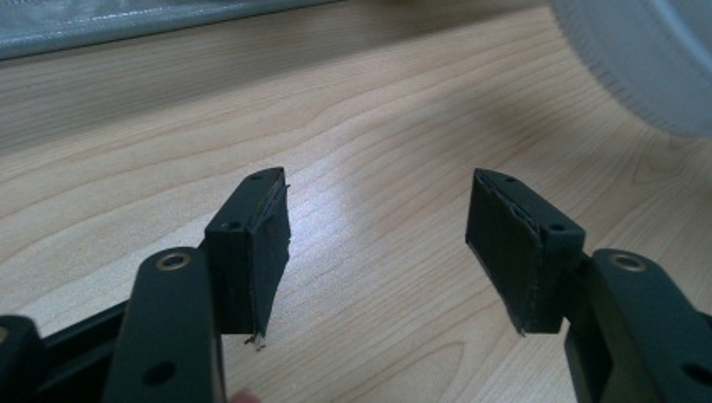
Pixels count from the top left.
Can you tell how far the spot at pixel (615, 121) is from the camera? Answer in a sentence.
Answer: I'd estimate 268mm.
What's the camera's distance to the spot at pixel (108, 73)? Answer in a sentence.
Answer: It's about 160mm away.
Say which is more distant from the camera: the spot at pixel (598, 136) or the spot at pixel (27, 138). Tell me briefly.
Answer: Looks like the spot at pixel (598, 136).
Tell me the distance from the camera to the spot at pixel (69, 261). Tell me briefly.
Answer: Around 124mm.
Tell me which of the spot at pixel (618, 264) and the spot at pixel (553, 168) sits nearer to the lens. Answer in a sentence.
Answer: I'd say the spot at pixel (618, 264).
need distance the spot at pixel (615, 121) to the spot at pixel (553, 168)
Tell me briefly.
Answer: Best guess: 94mm.
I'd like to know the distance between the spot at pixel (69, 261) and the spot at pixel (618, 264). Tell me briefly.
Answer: Close to 159mm.
